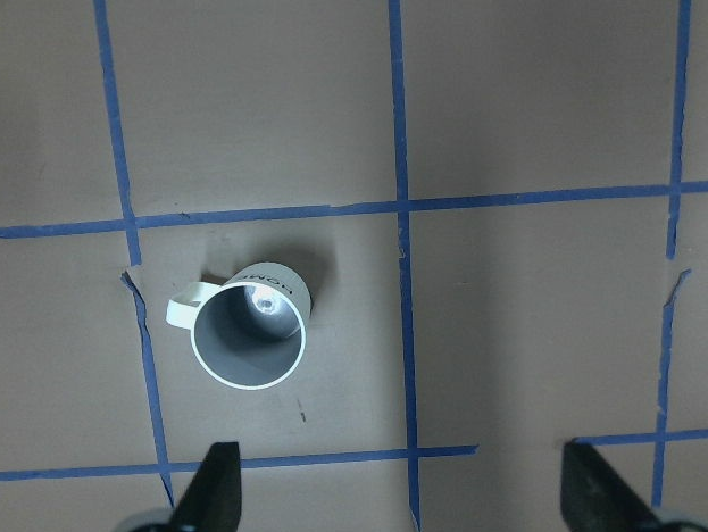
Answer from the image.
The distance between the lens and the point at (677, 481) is 51.8 cm.
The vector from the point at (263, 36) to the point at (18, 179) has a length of 24.6 cm.
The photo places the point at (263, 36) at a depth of 43.8 cm.
